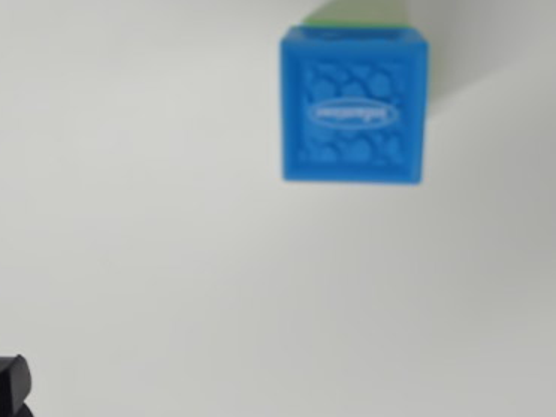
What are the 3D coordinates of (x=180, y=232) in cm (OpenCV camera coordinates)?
(-5.2, 1.3, 41.3)

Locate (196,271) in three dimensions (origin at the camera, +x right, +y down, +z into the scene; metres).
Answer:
(-0.044, 0.034, 0.420)

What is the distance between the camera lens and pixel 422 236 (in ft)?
1.311

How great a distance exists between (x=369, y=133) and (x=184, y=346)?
208mm

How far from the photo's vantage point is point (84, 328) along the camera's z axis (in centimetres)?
43.8

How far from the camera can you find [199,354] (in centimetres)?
43.7

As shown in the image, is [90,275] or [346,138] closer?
[346,138]

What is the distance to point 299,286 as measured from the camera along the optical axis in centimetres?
41.7

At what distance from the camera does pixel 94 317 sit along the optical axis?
0.435 m

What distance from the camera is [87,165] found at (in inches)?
15.94

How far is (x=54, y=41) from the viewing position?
15.12 inches

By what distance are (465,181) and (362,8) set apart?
0.104 meters

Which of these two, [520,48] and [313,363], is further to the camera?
[313,363]

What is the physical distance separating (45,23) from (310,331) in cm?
21.1

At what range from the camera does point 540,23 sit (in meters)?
0.356

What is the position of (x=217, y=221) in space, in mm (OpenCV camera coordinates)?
(-32, 7, 408)

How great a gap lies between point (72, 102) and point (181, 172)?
2.53 inches

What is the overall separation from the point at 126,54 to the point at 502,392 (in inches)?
10.86

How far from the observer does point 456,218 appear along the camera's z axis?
39.4 centimetres

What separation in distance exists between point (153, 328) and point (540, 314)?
215 millimetres

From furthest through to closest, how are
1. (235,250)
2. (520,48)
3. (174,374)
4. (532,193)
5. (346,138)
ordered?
(174,374)
(235,250)
(532,193)
(520,48)
(346,138)

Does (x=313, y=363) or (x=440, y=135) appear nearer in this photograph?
(x=440, y=135)

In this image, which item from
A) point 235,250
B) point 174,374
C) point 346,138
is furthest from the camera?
point 174,374
